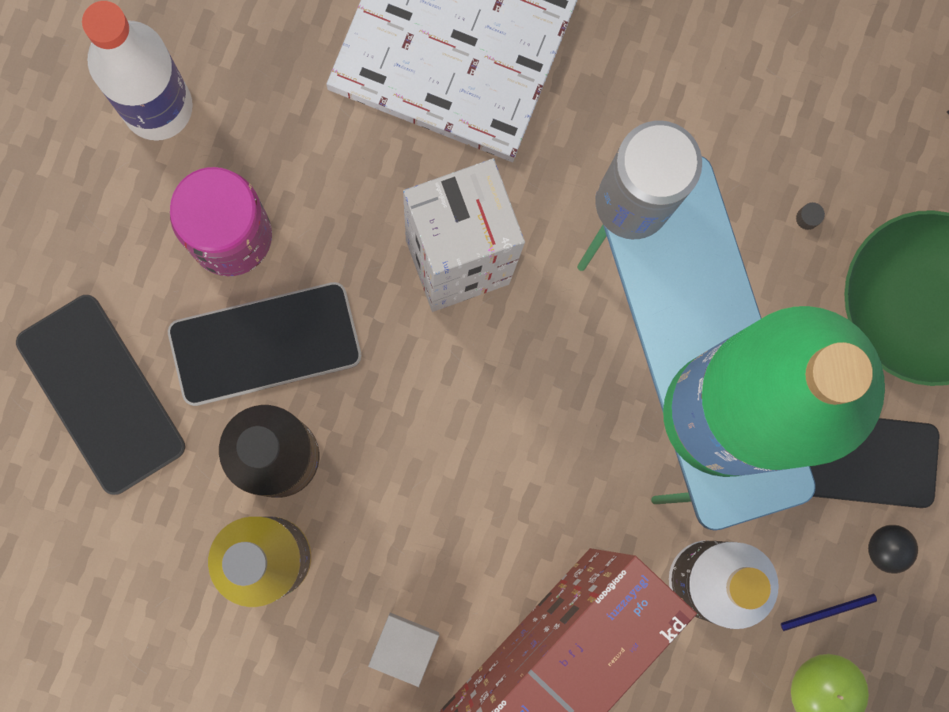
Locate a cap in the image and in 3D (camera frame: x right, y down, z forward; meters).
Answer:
(810, 216), at (0.281, -0.117, 1.355)

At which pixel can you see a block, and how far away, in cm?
(404, 649), 128.5 cm

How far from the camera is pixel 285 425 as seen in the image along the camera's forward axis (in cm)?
120.9

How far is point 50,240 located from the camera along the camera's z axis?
1.352m

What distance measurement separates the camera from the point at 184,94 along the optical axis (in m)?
1.322

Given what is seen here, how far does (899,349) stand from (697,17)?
330 millimetres

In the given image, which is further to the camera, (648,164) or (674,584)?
(674,584)

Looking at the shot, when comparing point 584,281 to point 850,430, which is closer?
point 850,430

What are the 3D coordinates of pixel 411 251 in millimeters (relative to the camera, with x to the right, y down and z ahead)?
(-52, -86, 1334)

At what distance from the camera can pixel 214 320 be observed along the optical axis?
4.400 ft

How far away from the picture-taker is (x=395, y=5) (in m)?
1.361

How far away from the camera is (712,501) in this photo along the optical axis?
1.115 m

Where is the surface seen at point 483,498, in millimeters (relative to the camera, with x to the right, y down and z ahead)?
(8, 117, 1342)

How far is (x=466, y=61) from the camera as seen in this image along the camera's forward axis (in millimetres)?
1358

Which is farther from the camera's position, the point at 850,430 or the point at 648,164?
the point at 648,164

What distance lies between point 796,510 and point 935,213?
27.1 centimetres

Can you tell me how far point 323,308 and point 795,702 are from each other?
1.634 ft

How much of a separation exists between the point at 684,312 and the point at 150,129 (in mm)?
481

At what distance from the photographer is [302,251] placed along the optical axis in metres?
1.358
